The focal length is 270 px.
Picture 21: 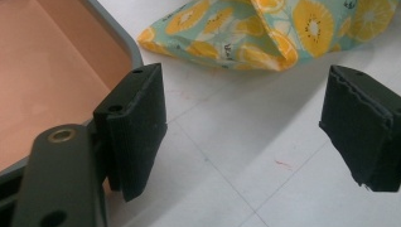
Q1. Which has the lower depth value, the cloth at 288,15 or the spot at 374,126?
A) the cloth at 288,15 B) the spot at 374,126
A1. B

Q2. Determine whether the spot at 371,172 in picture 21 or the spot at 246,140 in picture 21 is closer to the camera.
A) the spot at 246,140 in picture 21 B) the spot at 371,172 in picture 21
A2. B

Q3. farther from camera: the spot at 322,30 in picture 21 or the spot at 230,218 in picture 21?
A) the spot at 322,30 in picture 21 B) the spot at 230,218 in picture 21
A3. A

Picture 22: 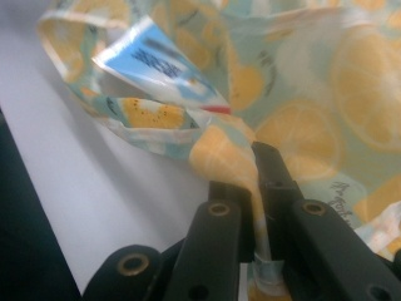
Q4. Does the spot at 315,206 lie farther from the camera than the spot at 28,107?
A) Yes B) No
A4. B

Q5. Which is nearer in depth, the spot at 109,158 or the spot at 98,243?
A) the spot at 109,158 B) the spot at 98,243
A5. B

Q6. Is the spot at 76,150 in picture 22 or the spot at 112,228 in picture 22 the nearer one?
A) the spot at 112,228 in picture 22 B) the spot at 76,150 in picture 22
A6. A

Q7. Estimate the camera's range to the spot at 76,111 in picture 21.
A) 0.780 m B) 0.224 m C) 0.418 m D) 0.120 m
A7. B

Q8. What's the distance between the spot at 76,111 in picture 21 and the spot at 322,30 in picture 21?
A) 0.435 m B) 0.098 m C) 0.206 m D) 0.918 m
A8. C

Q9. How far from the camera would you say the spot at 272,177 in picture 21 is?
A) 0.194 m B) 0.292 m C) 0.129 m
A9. A

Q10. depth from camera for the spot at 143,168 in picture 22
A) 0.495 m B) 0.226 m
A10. B

